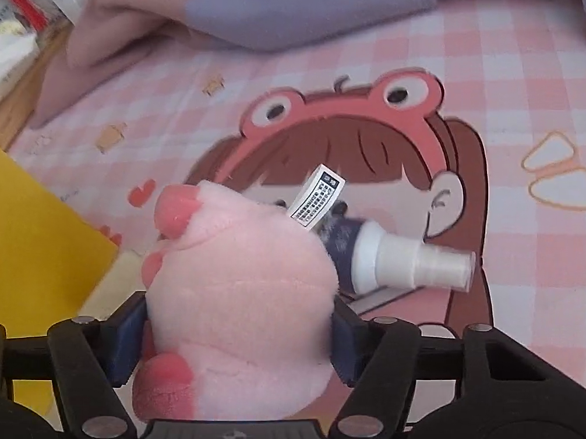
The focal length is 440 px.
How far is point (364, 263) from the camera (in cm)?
17.0
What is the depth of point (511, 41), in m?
0.225
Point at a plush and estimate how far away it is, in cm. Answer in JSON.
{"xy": [241, 293], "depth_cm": 11.3}
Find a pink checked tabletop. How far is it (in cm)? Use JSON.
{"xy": [538, 101], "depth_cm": 19.4}
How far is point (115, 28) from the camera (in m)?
0.411
